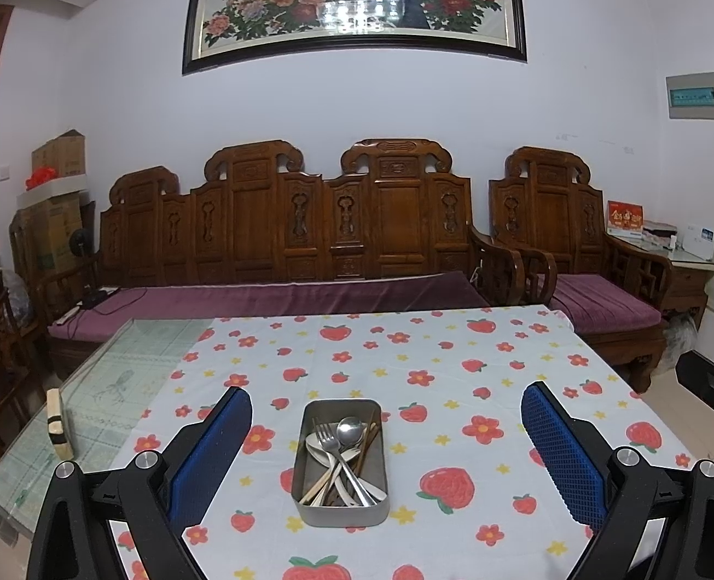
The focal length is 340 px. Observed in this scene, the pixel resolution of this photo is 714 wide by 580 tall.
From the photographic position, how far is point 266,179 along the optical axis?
59.99 inches

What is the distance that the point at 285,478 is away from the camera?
17.11 inches

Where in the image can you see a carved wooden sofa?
(334, 238)

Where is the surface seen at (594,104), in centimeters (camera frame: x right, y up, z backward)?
(129.2, 105.3, -131.0)

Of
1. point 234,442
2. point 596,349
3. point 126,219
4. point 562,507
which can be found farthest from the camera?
point 126,219

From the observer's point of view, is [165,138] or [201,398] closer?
[201,398]

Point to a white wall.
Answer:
(87,102)

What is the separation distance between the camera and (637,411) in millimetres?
453

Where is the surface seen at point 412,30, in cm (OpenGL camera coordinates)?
(23.7, 127.4, -127.0)

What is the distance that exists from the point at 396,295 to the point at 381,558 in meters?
1.06

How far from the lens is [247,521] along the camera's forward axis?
0.36 metres

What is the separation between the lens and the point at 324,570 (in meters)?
0.29

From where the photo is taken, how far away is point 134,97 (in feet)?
4.58

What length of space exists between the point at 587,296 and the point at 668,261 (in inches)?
16.90

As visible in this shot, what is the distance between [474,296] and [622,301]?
26.60 inches

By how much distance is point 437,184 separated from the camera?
59.06 inches

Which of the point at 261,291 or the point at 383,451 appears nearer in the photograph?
the point at 383,451

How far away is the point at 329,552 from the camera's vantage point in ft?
1.05

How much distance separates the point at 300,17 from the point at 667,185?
7.855 ft
